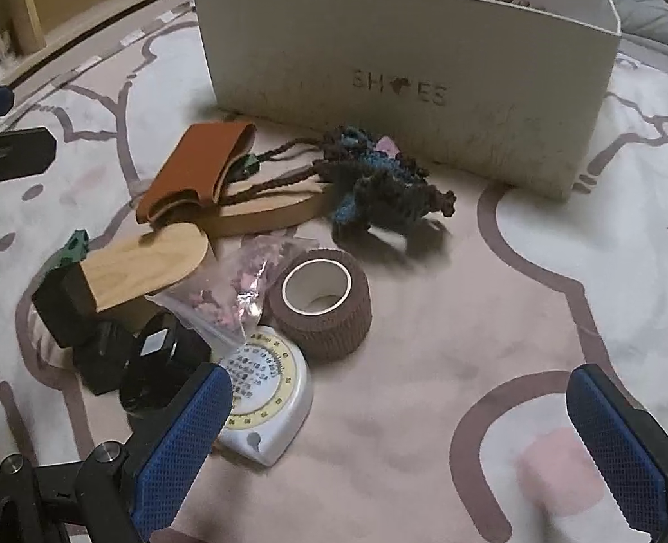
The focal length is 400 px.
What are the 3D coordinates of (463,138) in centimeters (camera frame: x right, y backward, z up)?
(8.0, -23.1, 8.4)

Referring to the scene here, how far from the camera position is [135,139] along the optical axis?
1.009 ft

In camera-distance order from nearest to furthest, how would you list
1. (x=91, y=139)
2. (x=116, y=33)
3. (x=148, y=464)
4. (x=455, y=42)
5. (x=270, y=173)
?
1. (x=148, y=464)
2. (x=455, y=42)
3. (x=270, y=173)
4. (x=91, y=139)
5. (x=116, y=33)

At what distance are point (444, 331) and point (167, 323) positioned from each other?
0.118 m

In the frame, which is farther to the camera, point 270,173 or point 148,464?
point 270,173

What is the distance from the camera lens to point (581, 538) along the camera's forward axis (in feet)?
0.339

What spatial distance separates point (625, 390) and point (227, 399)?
165 mm

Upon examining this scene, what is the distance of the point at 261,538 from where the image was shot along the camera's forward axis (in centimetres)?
12.0

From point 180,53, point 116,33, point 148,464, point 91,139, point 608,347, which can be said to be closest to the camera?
point 148,464

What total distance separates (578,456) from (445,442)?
0.187 feet

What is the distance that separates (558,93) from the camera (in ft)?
0.572

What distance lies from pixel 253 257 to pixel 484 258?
0.116 metres

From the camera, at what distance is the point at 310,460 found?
0.140 metres

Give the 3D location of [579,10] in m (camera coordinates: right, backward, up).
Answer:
(0.252, -0.297, 0.283)

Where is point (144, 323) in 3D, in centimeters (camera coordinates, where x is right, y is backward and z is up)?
(-9.7, -18.4, -2.6)

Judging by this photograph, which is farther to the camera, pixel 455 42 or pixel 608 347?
pixel 455 42

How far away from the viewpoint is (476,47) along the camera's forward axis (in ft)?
0.597

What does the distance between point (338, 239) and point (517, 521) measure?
160 millimetres

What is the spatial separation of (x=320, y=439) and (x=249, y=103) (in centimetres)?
26.9

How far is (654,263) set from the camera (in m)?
0.179

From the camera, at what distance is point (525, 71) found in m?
0.176

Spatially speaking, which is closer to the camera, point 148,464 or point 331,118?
point 148,464

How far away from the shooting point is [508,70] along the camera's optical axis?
0.596 ft
